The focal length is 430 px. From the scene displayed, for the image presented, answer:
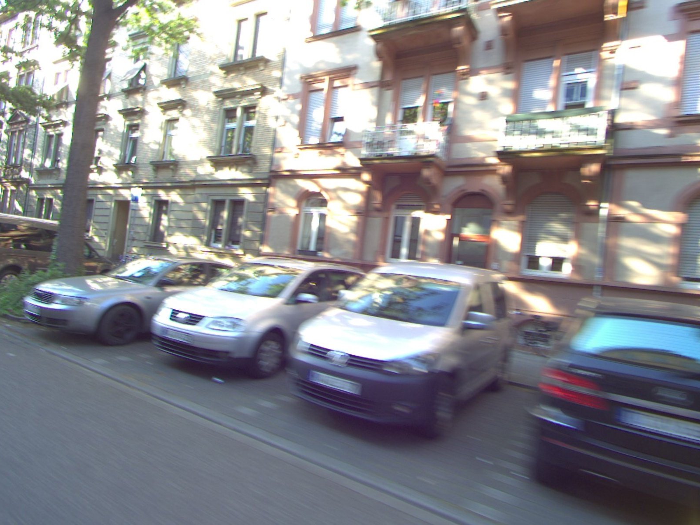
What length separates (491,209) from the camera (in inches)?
457

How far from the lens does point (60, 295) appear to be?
6.26 m

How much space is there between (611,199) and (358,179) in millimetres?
6862

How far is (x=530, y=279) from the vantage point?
10681 mm

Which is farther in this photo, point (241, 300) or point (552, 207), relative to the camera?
point (552, 207)

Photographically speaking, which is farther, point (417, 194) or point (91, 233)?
point (91, 233)

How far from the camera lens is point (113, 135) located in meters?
21.1

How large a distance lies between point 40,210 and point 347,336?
2674 cm

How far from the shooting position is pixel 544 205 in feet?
36.0

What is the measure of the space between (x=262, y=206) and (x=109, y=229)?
9735 millimetres

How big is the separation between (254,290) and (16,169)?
27655 millimetres

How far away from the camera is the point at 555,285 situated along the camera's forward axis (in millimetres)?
10439

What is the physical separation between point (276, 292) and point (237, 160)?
11.1 metres

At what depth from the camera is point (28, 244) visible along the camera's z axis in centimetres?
1070

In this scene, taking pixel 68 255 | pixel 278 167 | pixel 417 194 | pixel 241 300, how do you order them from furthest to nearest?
pixel 278 167, pixel 417 194, pixel 68 255, pixel 241 300

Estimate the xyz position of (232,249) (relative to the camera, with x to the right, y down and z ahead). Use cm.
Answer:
(-443, -46, 1625)

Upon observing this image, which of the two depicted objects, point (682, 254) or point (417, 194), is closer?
point (682, 254)

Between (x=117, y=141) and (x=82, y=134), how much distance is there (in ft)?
46.2

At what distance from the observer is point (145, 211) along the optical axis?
63.1ft

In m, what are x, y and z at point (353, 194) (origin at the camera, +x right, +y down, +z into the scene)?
(0.11, -2.05, 13.50)

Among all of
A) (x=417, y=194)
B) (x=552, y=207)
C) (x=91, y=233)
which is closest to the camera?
(x=552, y=207)

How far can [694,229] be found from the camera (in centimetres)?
925

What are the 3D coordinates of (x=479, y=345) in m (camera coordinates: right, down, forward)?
(1.56, 0.97, 5.19)
